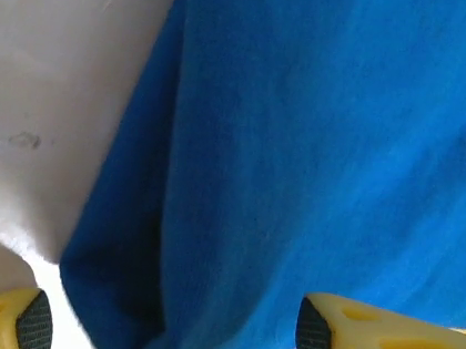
Prompt: How far is the blue cloth at (326,130) displaced sideways from the gripper fingers, in centimeters? Reply in plain English.
Response: The side-to-side move that centers the gripper on the blue cloth at (326,130) is 3.9 cm to the right.

Prompt: Estimate depth: the blue cloth at (326,130). Give it in centimeters. Reply in plain English.
Response: The blue cloth at (326,130) sits 11.3 cm from the camera.

Prompt: Find how much the blue cloth at (326,130) is above or below the end effector axis, per the wrist camera. Give it in centimeters. Reply in plain English.
Response: The gripper's vertical error to the blue cloth at (326,130), expressed in its own frame, is 2.8 cm up.

